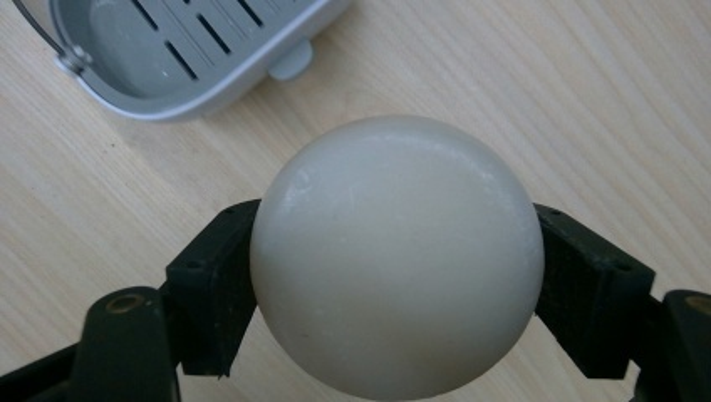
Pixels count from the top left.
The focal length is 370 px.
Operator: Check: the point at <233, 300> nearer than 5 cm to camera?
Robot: no
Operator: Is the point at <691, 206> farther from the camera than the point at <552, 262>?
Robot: yes
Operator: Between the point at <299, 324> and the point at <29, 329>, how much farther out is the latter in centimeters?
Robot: 10.5 cm
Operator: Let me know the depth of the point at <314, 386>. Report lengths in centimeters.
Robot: 19.2 cm
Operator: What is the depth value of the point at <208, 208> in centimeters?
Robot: 18.1 cm
